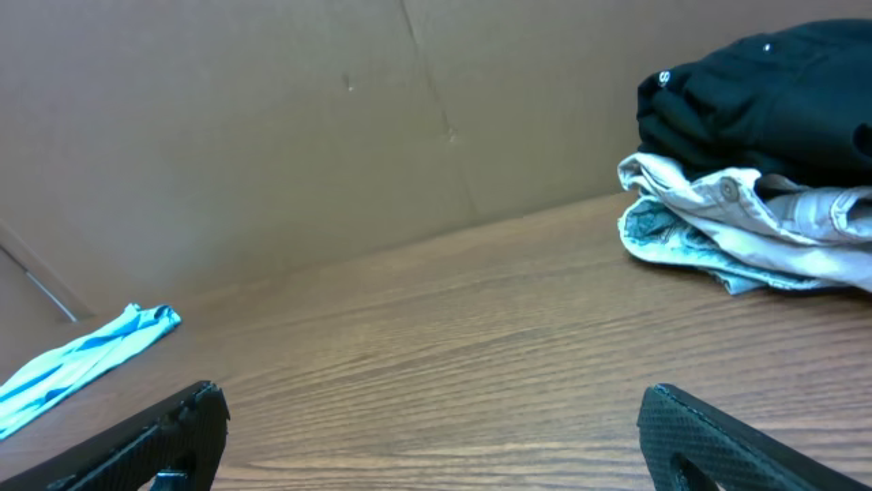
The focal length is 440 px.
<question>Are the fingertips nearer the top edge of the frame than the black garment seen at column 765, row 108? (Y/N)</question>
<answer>N</answer>
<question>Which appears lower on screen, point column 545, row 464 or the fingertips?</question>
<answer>point column 545, row 464</answer>
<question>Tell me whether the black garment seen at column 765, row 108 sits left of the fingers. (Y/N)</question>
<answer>N</answer>
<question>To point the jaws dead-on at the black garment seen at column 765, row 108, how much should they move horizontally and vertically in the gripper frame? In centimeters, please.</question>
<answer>right 23.2, then up 3.0</answer>
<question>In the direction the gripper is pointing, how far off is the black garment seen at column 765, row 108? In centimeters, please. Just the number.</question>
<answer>24.8</answer>
